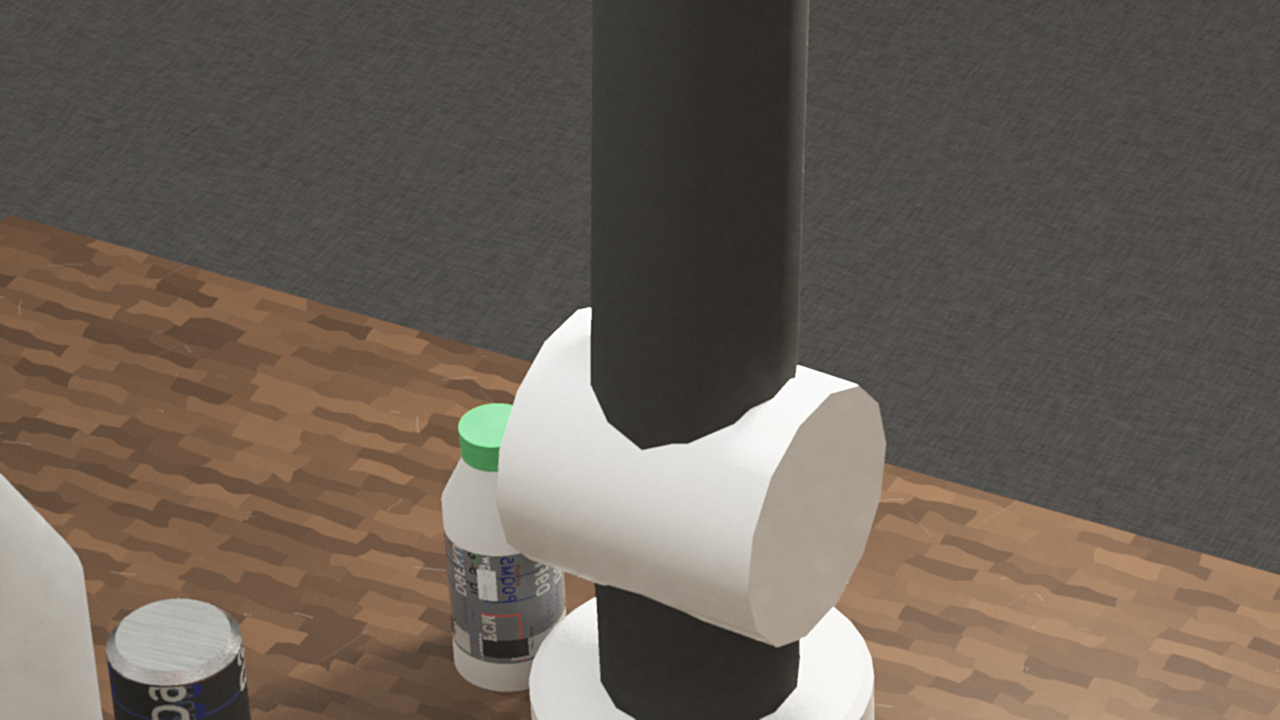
The distance from the camera to the spot at (990, 62) exceeds that to the spot at (373, 405) by 6 feet.
The distance from the camera to the spot at (1245, 513) exceeds that to the bottle seen at (491, 571) by 5 feet.
The distance from the camera to the spot at (446, 374) exceeds that to the spot at (542, 370) by 1 foot.
The distance between the camera and the spot at (717, 299) comes out to 7 feet.
The spot at (68, 693) has a depth from the camera of 6 feet.
The distance separating the spot at (373, 405) and the spot at (990, 62) is roughly 6 feet.
